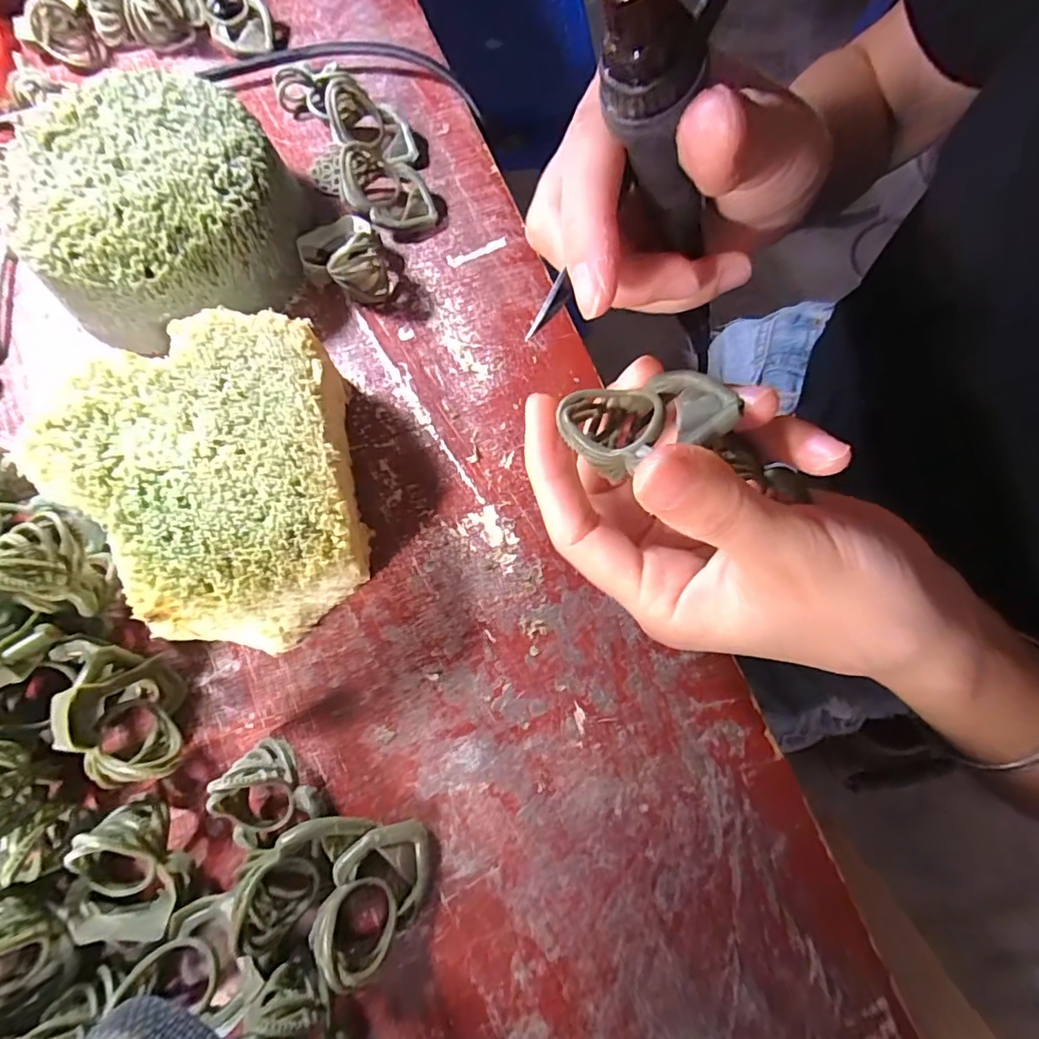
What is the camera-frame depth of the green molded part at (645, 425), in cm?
13.4
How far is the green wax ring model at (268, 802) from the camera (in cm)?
17.1
